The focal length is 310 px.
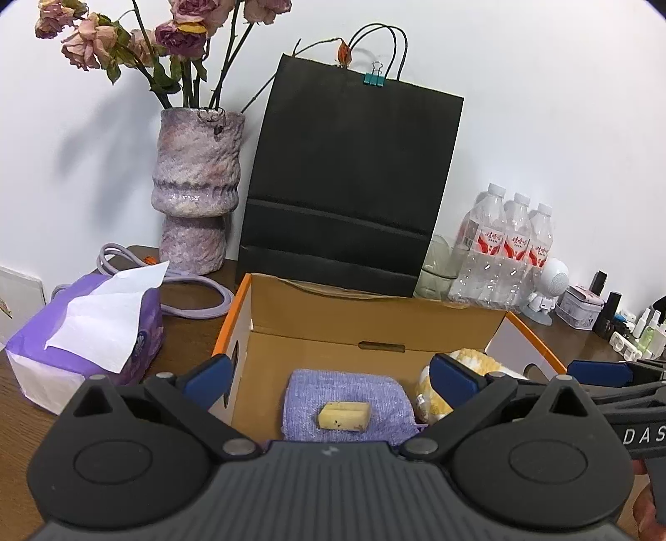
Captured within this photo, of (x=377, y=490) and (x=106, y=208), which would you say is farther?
(x=106, y=208)

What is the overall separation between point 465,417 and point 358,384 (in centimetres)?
18.4

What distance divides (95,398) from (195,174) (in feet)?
1.137

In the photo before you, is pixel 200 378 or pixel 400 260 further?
pixel 400 260

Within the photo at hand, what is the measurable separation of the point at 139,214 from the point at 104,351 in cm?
41.7

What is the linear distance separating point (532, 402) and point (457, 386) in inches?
1.39

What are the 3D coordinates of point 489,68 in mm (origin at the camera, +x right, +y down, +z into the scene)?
(279, -375, 404)

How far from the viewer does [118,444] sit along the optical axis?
4.9 centimetres

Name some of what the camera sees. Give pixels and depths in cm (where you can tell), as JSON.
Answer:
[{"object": "yellow block", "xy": [344, 415], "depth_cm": 19.5}, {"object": "purple cloth", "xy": [347, 395]}, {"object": "cardboard box", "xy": [374, 323], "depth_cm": 34.5}]

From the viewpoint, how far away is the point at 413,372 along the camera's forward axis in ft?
1.078

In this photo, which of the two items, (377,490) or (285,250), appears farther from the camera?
(285,250)

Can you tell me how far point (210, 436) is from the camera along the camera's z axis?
6.1cm

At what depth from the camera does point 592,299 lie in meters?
0.523

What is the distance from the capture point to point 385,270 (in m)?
0.429

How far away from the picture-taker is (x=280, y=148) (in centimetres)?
36.0

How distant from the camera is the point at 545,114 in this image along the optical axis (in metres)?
0.433

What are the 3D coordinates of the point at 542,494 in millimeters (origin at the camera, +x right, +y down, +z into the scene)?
(39, 39, 37)

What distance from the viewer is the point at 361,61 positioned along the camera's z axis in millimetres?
406
